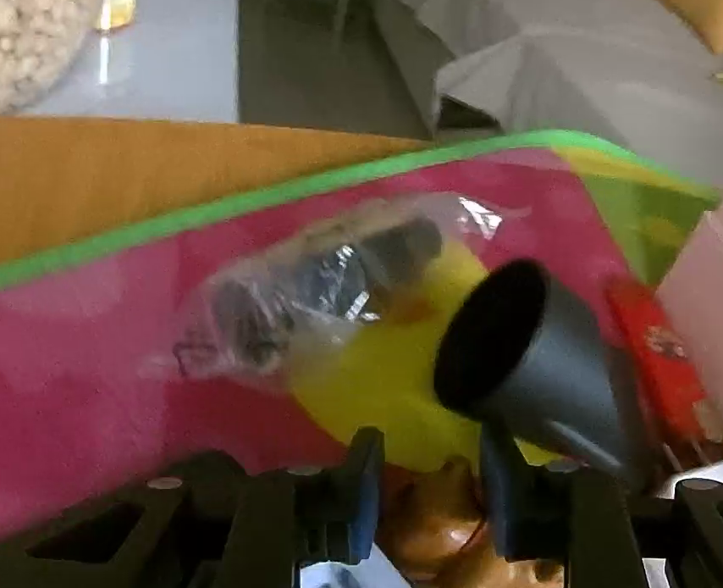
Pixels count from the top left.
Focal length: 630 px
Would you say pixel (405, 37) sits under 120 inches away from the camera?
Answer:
Yes
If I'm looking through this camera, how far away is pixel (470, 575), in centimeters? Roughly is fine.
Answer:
That's 13 centimeters.
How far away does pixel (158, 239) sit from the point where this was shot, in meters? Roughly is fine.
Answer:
Roughly 0.22 meters.
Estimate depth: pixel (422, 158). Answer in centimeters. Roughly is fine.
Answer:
About 30 centimeters from the camera.
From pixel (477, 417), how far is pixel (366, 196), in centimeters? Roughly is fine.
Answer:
Estimated: 13 centimeters.
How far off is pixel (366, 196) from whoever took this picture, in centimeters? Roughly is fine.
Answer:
27 centimeters, roughly.
